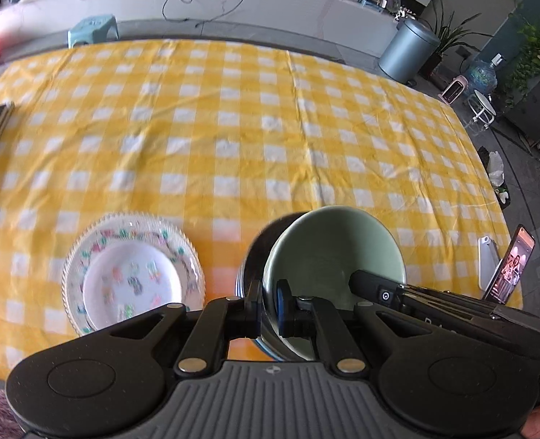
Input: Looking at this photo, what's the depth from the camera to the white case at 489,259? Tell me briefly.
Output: 35.9 cm.
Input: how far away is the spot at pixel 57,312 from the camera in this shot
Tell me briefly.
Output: Approximately 19.6 cm.
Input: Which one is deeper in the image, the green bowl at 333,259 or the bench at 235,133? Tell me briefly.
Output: The bench is deeper.
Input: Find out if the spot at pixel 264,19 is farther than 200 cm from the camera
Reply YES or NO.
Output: NO
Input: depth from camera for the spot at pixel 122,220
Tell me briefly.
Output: About 24.1 cm from the camera.
